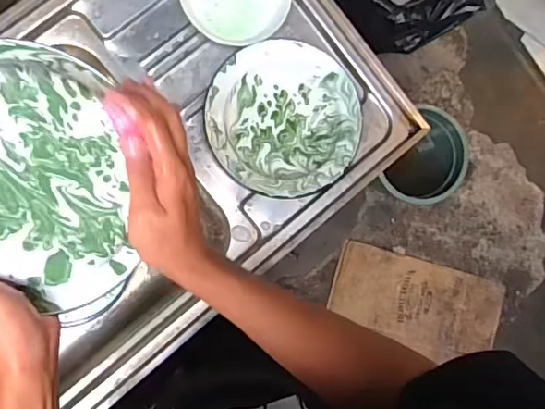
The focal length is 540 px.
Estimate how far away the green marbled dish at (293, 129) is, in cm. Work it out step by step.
Edges: (283, 39), (283, 199)
True size ≈ 22.2 cm
Apparent size = 199 − 39 = 160 px
Depth = focal length × true size / apparent size = 540 × 22.2 / 160 = 74.9 cm
